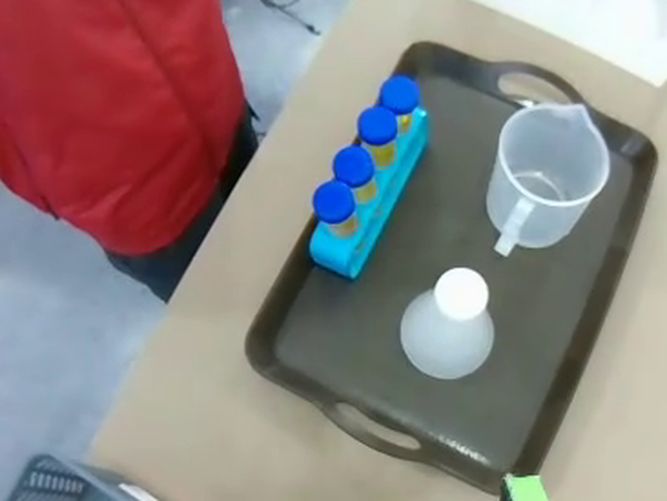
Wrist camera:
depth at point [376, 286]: 62 centimeters
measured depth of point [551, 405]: 57 centimeters
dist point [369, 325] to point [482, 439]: 15 centimeters
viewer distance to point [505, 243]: 58 centimeters
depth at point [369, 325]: 61 centimeters
